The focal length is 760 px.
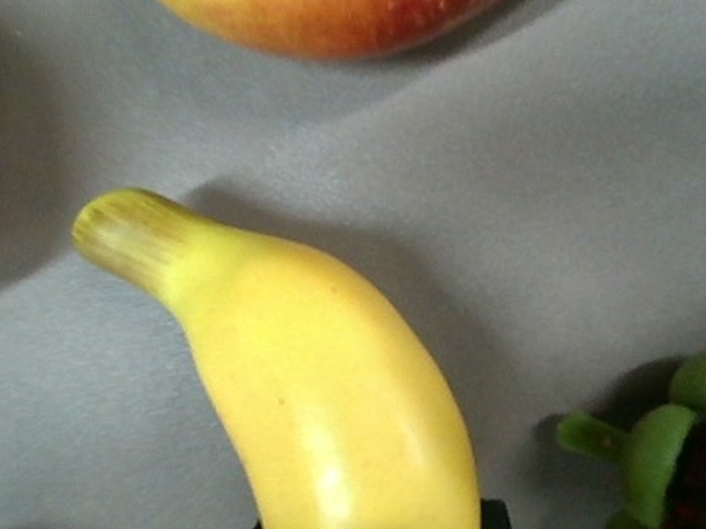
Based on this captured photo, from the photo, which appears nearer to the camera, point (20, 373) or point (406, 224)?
point (406, 224)

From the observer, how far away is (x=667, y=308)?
158mm

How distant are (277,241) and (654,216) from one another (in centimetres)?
8.0

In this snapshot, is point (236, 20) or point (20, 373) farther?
point (20, 373)

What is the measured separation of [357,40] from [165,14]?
0.198ft

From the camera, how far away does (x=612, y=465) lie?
162 mm

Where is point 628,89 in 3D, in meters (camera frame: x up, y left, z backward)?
(0.037, -0.058, -0.156)

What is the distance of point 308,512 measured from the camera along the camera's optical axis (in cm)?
12.1

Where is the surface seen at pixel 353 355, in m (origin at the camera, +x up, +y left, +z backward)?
(-0.015, 0.000, -0.124)

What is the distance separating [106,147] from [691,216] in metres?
0.131

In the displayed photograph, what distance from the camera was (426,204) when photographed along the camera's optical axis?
16.6 centimetres

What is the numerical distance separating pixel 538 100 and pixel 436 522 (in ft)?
0.295

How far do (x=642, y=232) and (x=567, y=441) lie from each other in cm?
4.7

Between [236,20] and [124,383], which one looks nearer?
[236,20]

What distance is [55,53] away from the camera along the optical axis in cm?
18.0

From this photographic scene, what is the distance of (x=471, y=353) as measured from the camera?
0.167m

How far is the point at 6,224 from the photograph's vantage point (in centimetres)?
18.6

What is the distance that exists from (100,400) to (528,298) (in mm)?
103

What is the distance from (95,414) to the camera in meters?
0.186

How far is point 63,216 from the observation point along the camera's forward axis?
0.183 meters

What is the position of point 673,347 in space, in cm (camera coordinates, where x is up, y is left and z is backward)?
(-1.8, -6.9, -15.8)

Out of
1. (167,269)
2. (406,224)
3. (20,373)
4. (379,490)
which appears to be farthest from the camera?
(20,373)

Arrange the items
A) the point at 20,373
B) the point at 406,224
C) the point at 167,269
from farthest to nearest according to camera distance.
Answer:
the point at 20,373, the point at 406,224, the point at 167,269
